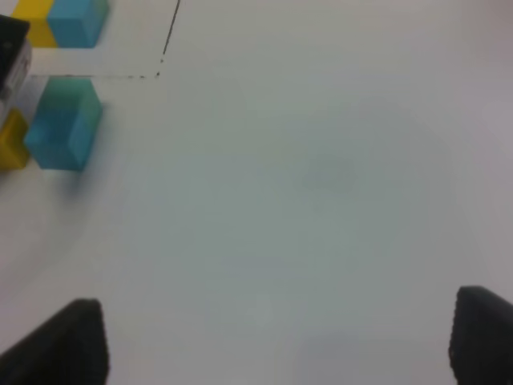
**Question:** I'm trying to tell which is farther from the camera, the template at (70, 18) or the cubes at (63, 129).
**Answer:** template

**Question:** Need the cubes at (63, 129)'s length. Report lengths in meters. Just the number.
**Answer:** 0.090

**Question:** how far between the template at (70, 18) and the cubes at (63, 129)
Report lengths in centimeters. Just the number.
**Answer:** 15.5

